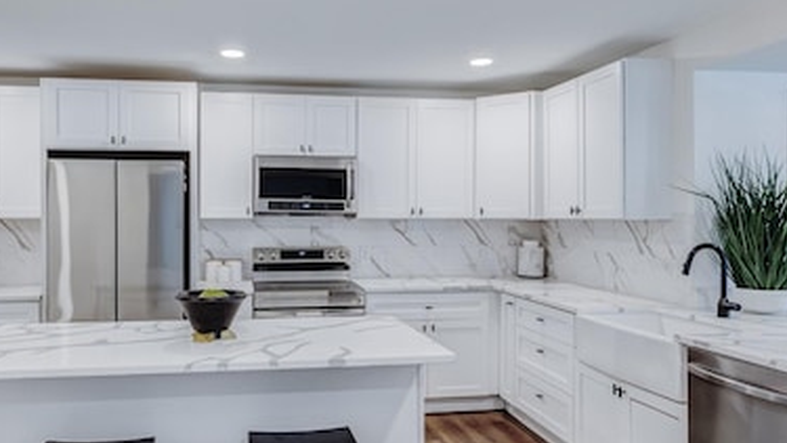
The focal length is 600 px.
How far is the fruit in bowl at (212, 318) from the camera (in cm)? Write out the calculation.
Endpoints: (177, 298), (246, 298)
Physical size ≈ 27.7 cm
Apparent size = 246 − 177 = 69 px
Depth = focal length × physical size / apparent size = 600 × 27.7 / 69 = 240.9 cm
